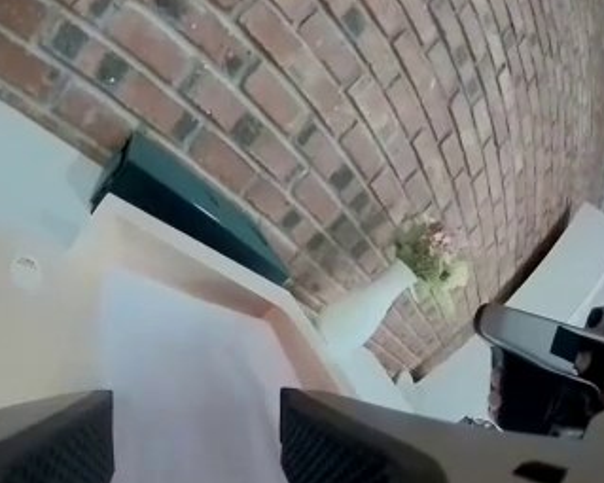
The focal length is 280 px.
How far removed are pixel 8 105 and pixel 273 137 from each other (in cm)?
38.3

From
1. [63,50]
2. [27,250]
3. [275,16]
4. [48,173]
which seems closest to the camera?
[27,250]

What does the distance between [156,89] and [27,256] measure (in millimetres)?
288

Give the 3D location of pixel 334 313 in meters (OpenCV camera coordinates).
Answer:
(0.065, 0.138, 0.566)

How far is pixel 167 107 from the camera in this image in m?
0.34

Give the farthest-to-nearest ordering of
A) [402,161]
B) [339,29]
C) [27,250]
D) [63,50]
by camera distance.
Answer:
[402,161], [339,29], [63,50], [27,250]

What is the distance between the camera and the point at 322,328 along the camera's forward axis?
0.56 metres

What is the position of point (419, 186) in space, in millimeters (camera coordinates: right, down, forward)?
(265, -121, 664)

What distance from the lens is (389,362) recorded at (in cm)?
118.8

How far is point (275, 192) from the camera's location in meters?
0.49

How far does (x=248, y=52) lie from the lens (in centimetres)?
35.4

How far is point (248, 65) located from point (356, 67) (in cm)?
18.2

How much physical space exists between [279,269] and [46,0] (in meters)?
0.45

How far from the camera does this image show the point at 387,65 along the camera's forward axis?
469 mm

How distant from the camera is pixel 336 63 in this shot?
424 millimetres

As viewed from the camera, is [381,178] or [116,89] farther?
[381,178]

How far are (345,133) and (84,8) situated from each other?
43.0cm

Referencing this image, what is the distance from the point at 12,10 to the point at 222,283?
0.41m

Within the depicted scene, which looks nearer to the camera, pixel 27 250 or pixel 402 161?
pixel 27 250

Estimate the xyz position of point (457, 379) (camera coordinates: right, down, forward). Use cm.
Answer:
(72.5, 59.4, 123.5)

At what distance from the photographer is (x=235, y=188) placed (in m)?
0.45

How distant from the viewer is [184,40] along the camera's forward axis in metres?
0.30
